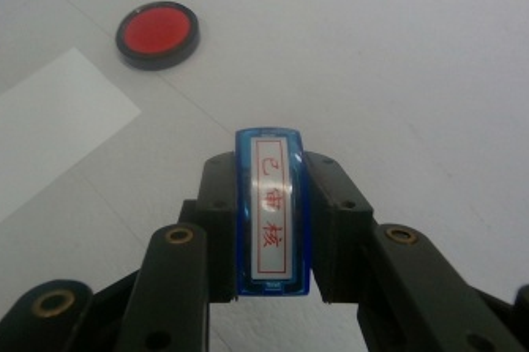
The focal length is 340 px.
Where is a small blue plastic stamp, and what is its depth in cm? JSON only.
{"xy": [272, 176], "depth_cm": 8.8}
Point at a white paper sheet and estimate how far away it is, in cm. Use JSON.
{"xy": [2, 153], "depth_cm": 25.0}
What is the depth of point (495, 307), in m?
0.06
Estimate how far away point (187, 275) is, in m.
0.06
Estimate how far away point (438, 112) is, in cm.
23.3
